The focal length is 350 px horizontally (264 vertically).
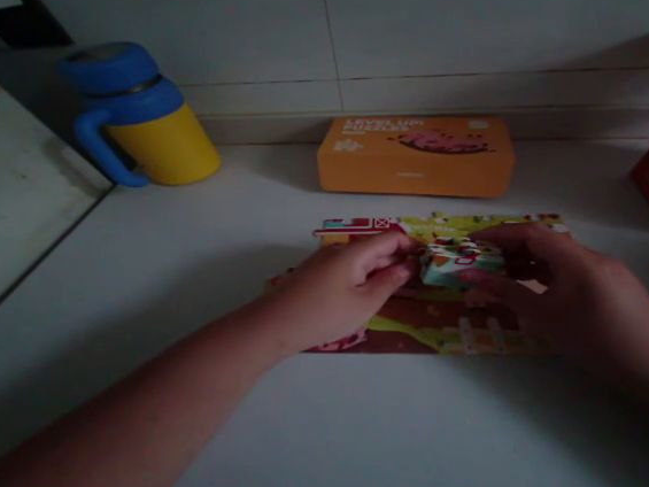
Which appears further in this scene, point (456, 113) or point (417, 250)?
point (456, 113)

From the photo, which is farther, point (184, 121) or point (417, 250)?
point (184, 121)

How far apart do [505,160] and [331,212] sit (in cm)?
21.2

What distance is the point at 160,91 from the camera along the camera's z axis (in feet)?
1.292

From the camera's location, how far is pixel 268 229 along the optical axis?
1.375 ft

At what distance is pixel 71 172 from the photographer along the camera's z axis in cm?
49.0

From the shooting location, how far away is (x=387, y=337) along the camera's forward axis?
1.021 ft

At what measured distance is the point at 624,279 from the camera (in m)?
0.212

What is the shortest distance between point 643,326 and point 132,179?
1.672 ft

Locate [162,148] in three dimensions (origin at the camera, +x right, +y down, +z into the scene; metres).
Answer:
(-0.197, -0.155, 0.442)

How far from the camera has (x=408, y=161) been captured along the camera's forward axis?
1.269ft

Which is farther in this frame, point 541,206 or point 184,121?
point 184,121

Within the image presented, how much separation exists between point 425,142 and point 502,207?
0.440 feet

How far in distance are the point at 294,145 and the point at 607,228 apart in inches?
16.46

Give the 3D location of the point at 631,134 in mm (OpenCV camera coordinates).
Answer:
(412, -190, 416)

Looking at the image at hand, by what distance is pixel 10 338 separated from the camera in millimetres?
372

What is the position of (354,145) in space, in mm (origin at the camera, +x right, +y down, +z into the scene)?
(38, -155, 406)

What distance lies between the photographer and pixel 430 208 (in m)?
0.398

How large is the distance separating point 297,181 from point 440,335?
0.295 metres

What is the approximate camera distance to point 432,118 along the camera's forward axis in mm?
432

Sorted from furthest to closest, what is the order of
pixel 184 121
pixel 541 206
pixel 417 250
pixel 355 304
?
pixel 184 121 > pixel 541 206 > pixel 417 250 > pixel 355 304

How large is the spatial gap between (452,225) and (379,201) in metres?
0.093

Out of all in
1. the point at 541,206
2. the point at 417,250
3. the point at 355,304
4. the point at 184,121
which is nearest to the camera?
the point at 355,304
